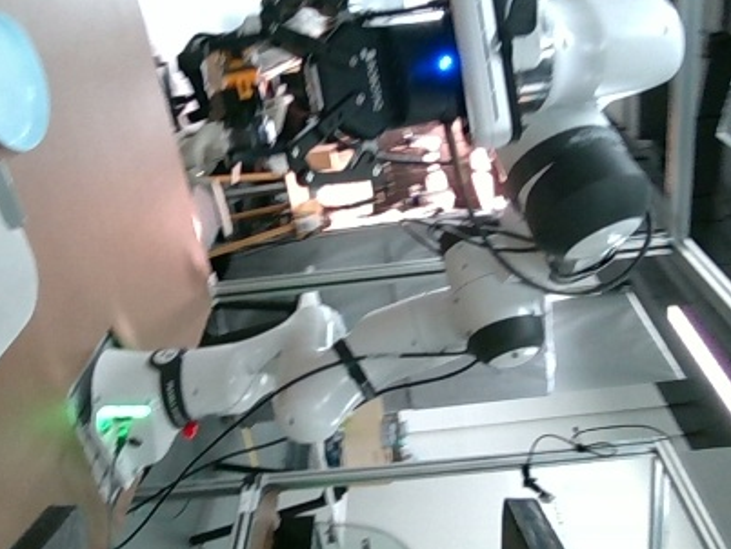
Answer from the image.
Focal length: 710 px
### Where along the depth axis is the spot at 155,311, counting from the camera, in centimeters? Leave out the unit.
143.0

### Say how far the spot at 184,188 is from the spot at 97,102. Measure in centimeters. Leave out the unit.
47.0

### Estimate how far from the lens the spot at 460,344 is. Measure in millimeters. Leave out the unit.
1031

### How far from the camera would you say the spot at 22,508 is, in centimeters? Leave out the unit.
89.8

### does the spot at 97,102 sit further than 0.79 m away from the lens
Yep.

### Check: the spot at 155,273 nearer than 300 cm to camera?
Yep.

